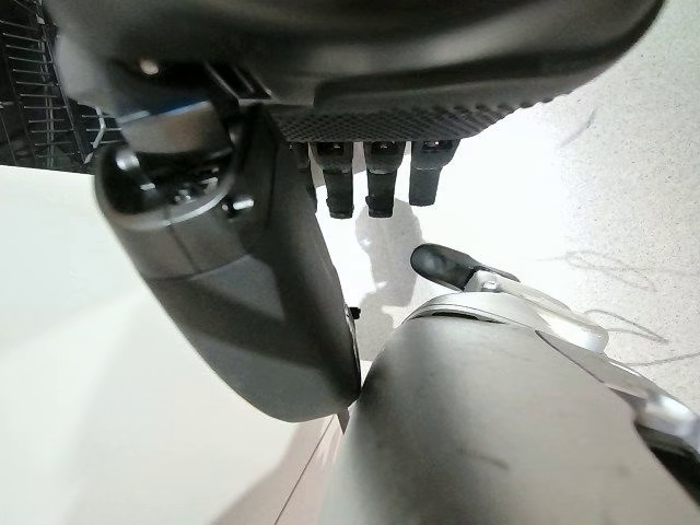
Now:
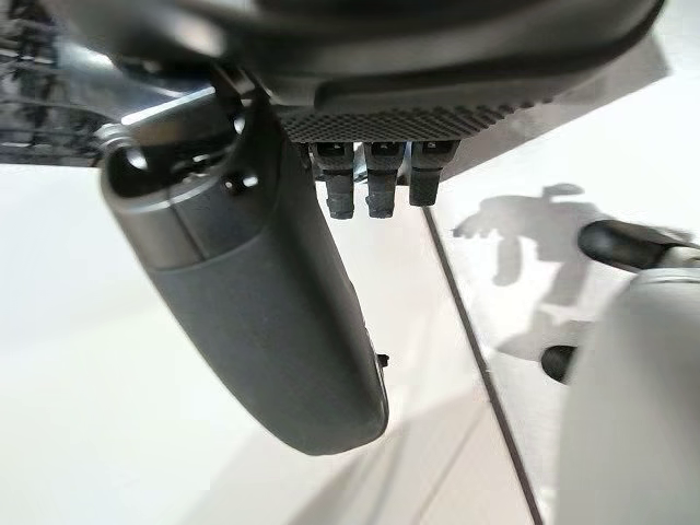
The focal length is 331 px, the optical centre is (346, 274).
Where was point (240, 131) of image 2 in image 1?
on the gripper
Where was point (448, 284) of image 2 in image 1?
hidden
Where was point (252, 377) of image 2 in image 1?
on the gripper
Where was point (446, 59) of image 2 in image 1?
on the gripper
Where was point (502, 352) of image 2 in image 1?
hidden
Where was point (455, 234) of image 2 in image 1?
hidden
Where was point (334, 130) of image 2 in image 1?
on the gripper
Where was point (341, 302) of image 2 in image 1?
on the gripper
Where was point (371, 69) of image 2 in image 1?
on the gripper
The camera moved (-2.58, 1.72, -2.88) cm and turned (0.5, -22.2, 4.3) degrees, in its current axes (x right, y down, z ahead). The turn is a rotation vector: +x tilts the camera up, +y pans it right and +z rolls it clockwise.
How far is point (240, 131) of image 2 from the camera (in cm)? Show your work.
Match in image 1: it moves with the camera, so can't triangulate
Depth ~ 4.8 cm
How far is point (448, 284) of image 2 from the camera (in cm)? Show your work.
Match in image 1: hidden, so can't triangulate
Depth ~ 69.3 cm
